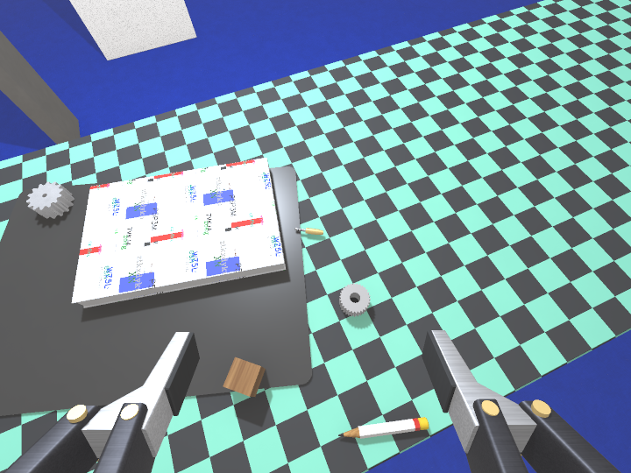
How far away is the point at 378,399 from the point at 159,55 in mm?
2481

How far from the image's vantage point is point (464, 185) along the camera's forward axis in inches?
17.11

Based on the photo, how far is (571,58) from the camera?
1.814 ft

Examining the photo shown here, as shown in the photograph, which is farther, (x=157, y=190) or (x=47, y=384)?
(x=157, y=190)

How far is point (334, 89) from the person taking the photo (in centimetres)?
52.9

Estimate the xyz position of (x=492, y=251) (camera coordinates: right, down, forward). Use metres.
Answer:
(0.215, 0.019, 0.388)

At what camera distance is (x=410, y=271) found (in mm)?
379

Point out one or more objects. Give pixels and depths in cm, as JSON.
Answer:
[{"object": "gear", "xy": [358, 294], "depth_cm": 35.3}, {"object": "book", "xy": [178, 232], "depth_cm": 38.3}, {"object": "block", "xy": [244, 377], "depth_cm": 30.1}, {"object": "pencil", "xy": [387, 428], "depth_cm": 29.8}, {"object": "plug", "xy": [310, 230], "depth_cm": 39.6}]

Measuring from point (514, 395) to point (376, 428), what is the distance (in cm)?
113.5

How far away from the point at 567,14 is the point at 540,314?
623 millimetres

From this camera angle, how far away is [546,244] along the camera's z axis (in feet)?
1.28

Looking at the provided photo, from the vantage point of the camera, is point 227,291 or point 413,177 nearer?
point 227,291

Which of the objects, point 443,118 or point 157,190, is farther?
point 443,118

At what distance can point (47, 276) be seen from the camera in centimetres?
38.3

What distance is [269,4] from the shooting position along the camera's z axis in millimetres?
2341

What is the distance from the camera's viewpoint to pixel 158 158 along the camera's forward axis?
46.9 centimetres

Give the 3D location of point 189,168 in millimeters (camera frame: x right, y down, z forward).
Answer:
(-181, -98, 458)

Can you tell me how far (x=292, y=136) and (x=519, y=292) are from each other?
1.197ft
